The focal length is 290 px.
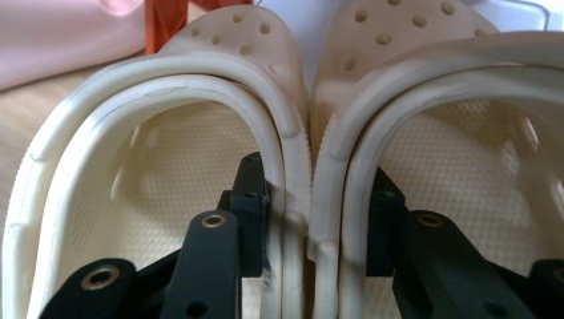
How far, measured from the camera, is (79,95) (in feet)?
0.297

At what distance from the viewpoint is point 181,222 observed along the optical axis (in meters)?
0.161

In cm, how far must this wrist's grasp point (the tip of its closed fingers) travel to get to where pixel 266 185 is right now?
3.0

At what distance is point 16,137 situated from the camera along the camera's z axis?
226 millimetres

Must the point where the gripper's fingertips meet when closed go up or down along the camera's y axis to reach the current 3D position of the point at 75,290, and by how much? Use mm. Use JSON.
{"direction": "down", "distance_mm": 18}

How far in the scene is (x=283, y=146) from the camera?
84 millimetres

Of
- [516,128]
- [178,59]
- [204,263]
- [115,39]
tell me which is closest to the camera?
[204,263]

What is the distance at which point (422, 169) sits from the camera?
140 mm

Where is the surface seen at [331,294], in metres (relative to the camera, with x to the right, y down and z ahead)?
(0.014, 0.036, 0.077)

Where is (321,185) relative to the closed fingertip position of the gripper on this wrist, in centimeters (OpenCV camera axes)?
(0.1, 0.0, -3.8)

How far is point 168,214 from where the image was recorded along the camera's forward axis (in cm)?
16.3

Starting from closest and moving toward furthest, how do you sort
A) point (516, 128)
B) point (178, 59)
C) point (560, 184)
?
point (178, 59), point (560, 184), point (516, 128)

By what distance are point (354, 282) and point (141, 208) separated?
132 mm

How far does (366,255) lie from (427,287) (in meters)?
0.022

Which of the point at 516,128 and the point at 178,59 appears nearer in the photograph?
the point at 178,59

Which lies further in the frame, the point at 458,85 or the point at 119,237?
the point at 119,237

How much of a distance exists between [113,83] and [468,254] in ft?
0.346

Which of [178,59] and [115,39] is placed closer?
[178,59]

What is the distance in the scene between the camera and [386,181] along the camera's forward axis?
82 mm

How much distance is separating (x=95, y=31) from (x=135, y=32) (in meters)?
0.029

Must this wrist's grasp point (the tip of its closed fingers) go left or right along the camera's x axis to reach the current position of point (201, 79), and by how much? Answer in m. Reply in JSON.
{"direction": "left", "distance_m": 0.032}

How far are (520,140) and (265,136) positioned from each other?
0.133m

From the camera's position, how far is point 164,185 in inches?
6.65

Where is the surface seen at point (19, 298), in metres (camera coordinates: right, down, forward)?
(-0.090, 0.048, 0.099)

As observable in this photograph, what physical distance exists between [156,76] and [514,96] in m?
0.098

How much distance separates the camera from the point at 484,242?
121mm

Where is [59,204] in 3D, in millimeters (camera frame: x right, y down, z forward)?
(-76, 15, 98)
